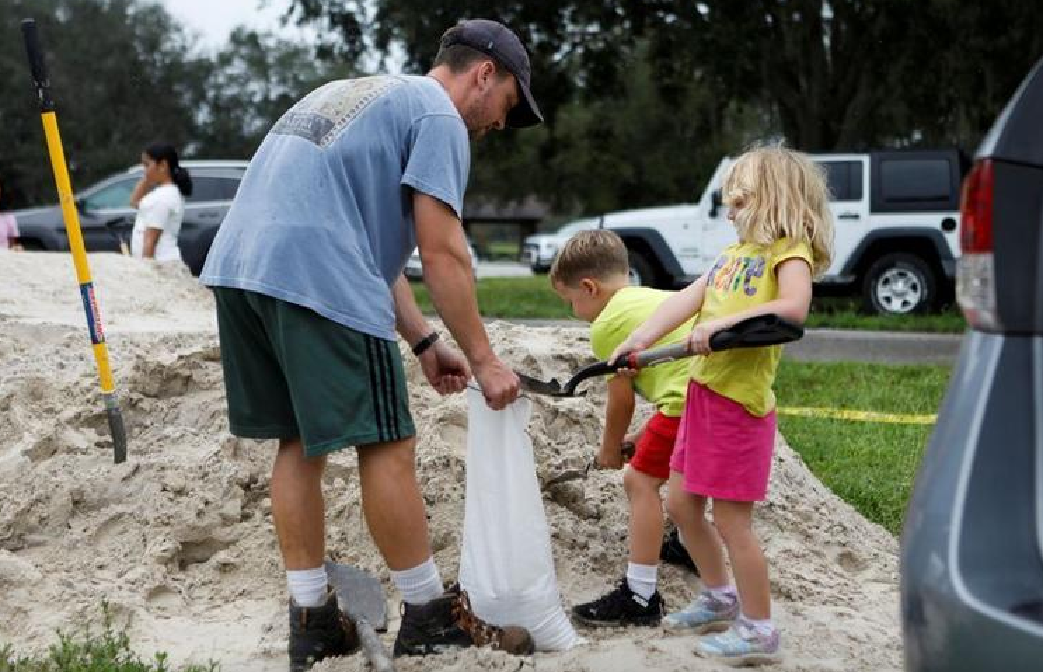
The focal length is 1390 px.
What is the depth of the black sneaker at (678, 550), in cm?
469.5
